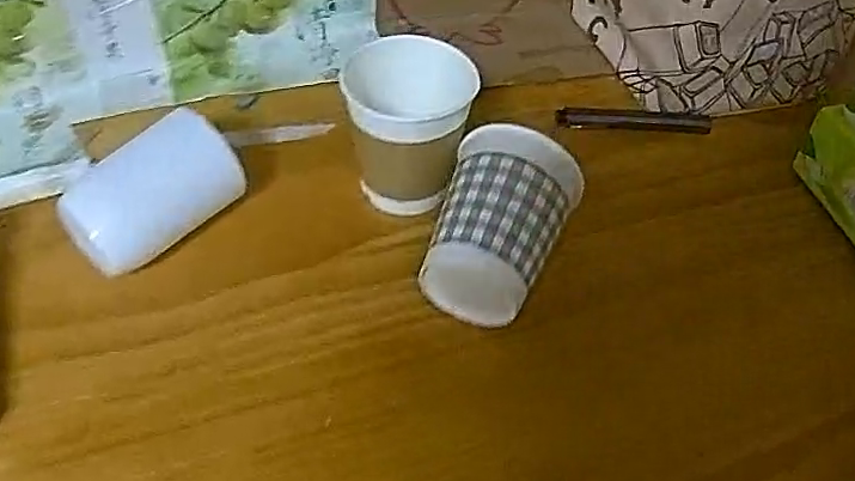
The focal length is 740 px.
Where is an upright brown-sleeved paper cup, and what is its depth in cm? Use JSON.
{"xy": [405, 126], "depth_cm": 36.0}
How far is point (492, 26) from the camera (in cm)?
52.3
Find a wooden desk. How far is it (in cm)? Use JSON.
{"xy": [322, 461], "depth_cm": 33.9}
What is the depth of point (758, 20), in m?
0.40
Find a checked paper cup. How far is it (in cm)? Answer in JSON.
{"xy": [501, 227], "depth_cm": 34.2}
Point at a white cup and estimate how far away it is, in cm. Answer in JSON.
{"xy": [154, 206], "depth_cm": 38.2}
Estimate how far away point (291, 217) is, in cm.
42.5
